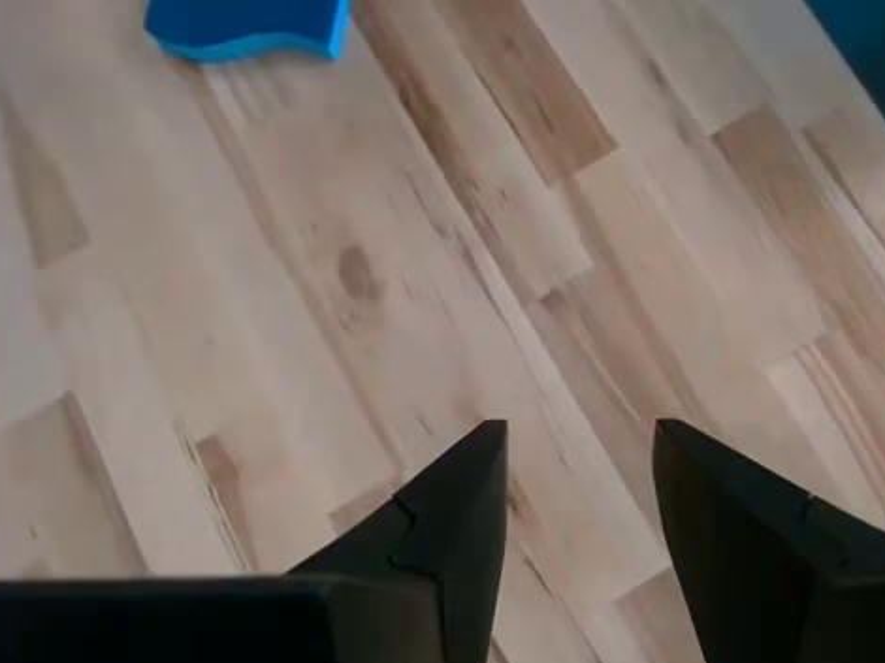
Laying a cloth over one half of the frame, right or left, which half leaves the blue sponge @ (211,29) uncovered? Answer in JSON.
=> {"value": "right"}
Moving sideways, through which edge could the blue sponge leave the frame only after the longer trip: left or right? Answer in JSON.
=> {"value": "right"}
